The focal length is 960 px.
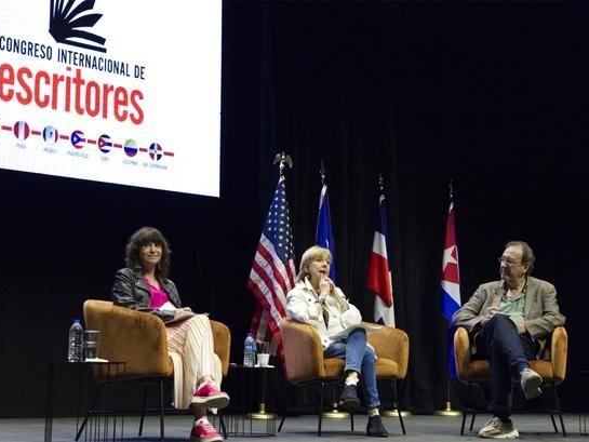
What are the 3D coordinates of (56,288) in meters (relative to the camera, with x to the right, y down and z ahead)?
(-1.45, 0.41, 5.85)

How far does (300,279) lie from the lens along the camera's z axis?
5.09m

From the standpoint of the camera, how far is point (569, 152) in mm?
7372

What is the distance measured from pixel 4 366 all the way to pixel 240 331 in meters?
1.58

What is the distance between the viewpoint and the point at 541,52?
720 cm

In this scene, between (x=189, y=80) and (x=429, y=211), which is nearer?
(x=189, y=80)

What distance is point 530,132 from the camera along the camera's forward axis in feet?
24.1

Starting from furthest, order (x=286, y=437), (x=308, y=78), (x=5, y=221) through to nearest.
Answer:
1. (x=308, y=78)
2. (x=5, y=221)
3. (x=286, y=437)

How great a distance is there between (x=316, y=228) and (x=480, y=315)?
6.52ft

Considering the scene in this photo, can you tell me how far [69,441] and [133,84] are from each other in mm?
2424

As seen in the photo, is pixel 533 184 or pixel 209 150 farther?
pixel 533 184

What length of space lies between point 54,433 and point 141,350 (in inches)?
33.0

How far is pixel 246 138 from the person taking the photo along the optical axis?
6684 millimetres

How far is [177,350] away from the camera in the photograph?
4.22m

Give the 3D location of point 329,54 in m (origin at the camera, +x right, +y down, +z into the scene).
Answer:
(0.25, -1.20, 6.94)

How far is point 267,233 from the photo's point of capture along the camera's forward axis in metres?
6.12

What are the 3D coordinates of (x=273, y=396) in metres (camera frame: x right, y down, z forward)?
(-0.13, 1.14, 6.26)

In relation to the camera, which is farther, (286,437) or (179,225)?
(179,225)

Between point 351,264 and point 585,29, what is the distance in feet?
8.10

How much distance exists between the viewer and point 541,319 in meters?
4.78

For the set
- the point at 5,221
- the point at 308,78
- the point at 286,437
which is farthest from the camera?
the point at 308,78

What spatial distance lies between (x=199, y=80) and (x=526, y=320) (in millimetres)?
2589

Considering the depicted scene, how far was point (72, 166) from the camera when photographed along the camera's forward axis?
5.46 metres
